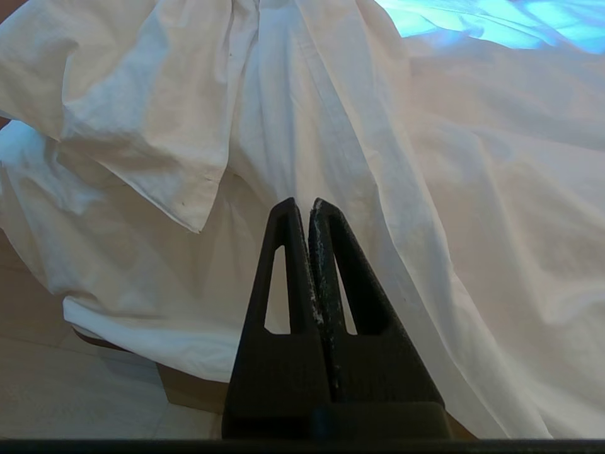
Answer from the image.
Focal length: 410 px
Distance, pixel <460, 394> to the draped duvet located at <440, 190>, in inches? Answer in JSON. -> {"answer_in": 5.5}
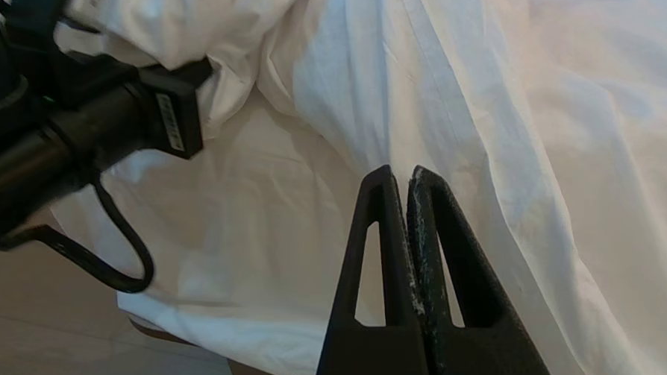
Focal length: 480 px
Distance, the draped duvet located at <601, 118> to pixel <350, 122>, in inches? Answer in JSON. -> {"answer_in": 6.1}
